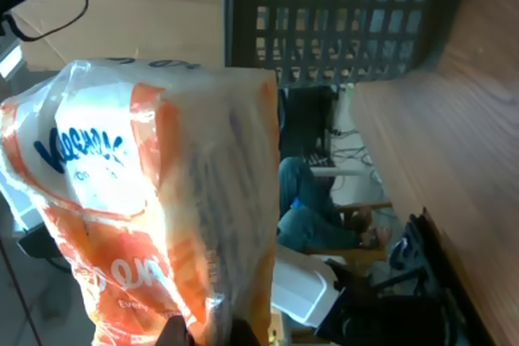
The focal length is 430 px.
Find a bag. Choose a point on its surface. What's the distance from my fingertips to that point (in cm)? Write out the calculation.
Where the fingertips would meet: at (220, 340), depth ~ 9.5 cm
Bag: at (137, 141), depth ~ 7.4 cm
Ahead = object depth - fingertip depth = 7.4 - 9.5 = -2.1 cm
Right of the fingertips ~ -1.4 cm
Down from the fingertips ~ -4.2 cm
Distance = sqrt(ahead**2 + right**2 + down**2) = sqrt((-2.1)**2 + (-1.4)**2 + (-4.2)**2) = 4.9 cm
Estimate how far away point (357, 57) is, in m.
0.544
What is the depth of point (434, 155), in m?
0.557
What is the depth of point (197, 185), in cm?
7.7
